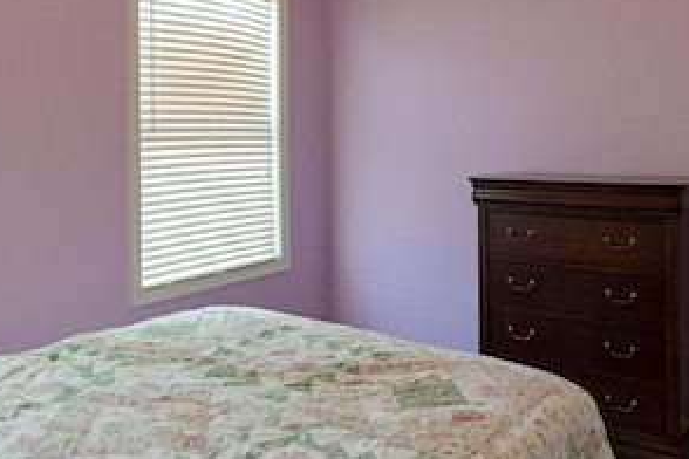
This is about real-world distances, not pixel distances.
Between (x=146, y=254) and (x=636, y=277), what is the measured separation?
2.15 metres

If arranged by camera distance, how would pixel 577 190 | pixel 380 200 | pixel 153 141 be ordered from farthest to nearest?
pixel 380 200
pixel 153 141
pixel 577 190

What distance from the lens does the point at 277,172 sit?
4054 millimetres

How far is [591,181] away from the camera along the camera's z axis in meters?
2.86

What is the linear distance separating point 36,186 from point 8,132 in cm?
23

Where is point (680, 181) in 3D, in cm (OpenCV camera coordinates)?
(137, -20, 285)

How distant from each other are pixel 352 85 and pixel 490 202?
1398 millimetres

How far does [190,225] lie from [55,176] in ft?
2.55

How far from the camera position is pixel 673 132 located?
3123 mm

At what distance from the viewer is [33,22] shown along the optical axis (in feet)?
9.31

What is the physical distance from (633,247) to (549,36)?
1.22 meters

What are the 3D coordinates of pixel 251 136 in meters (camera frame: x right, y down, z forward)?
(-0.49, -0.50, 3.91)

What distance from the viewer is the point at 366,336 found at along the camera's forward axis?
7.20 ft

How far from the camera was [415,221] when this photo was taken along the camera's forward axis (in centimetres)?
399

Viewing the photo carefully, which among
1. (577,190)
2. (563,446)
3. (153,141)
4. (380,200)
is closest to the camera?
(563,446)

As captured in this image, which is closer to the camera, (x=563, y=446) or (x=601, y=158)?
(x=563, y=446)

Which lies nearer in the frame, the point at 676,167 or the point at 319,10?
the point at 676,167

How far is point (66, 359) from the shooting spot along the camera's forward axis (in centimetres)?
206

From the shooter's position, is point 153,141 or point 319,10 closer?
point 153,141

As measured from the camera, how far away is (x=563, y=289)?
2.97 metres

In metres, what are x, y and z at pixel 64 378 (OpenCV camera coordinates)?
(-0.72, 0.38, 1.90)

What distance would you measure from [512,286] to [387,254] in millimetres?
1111

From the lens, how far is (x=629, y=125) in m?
3.24
